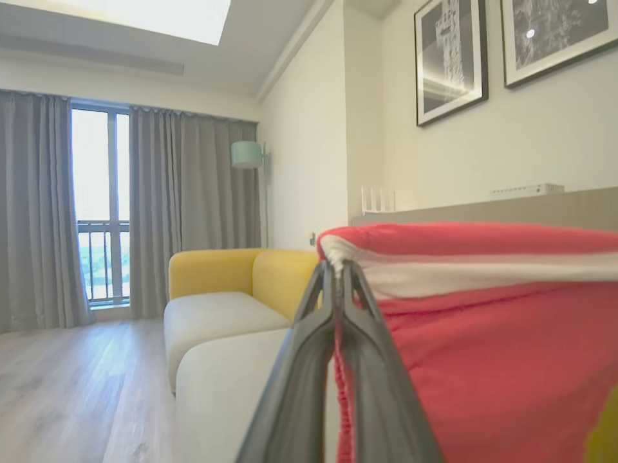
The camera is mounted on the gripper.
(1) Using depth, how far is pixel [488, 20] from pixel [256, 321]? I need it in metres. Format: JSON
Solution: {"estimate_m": 1.72}
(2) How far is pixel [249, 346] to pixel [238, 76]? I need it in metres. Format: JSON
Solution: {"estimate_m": 2.76}
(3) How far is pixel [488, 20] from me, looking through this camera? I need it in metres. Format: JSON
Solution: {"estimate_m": 1.29}
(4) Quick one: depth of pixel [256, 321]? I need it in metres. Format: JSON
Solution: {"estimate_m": 1.55}
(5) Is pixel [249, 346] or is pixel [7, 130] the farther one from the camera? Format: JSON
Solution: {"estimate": "pixel [7, 130]"}
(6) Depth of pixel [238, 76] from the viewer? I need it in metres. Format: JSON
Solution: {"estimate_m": 3.11}
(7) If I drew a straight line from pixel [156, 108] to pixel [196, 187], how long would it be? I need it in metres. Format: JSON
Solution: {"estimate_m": 0.82}
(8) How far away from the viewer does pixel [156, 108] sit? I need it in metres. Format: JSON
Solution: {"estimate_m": 3.17}
